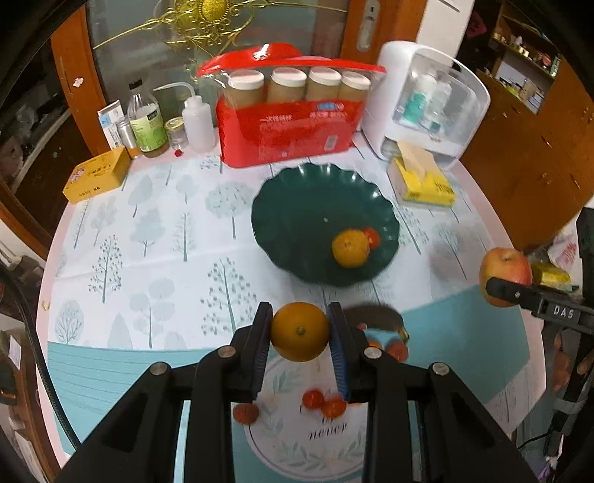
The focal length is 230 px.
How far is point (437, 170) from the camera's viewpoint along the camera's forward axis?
40.3 cm

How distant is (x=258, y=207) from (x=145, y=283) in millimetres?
217

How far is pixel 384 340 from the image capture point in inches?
11.36

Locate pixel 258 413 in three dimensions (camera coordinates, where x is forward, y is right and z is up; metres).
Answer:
(0.231, -0.046, -0.201)

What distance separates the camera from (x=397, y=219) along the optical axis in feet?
1.30

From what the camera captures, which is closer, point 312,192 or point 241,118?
point 241,118

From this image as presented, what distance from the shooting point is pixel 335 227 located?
36.5 centimetres

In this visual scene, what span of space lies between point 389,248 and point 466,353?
23.6cm

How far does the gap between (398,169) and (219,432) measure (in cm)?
47.7

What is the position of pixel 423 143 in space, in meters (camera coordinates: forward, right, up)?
(0.399, 0.276, 0.235)

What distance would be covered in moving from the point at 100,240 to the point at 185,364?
29.4cm

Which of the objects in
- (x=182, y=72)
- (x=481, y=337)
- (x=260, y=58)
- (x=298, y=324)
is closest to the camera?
(x=298, y=324)

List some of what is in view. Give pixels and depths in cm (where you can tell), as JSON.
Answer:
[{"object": "yellow tissue pack", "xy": [421, 178], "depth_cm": 37.2}, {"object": "dark green scalloped plate", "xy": [297, 208], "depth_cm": 37.7}, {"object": "yellow-orange fruit", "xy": [349, 248], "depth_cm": 30.1}, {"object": "apple", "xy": [506, 276]}, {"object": "dark banana", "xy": [375, 314], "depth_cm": 27.8}, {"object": "round white mat", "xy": [297, 442], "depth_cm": 21.4}]

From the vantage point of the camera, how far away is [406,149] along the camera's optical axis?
1.222 ft

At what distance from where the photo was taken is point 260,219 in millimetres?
342

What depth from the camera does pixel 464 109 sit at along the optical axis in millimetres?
339

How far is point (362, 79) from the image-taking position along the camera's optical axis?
1.044ft

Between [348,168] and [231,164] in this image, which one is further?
[348,168]
